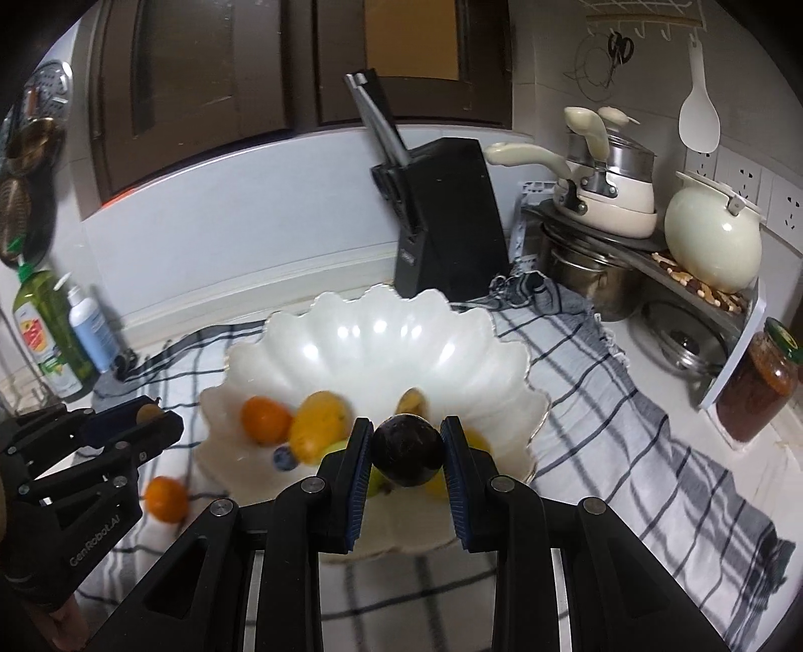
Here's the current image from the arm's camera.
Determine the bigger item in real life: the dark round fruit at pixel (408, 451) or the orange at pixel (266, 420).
the orange

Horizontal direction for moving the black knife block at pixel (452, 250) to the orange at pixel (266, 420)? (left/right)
left

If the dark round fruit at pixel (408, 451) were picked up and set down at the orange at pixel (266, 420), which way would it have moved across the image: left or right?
left

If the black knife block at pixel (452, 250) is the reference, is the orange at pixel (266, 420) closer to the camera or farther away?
closer

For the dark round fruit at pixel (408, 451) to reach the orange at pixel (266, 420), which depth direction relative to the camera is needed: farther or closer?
farther

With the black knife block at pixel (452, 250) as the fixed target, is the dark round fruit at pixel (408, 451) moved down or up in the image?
up

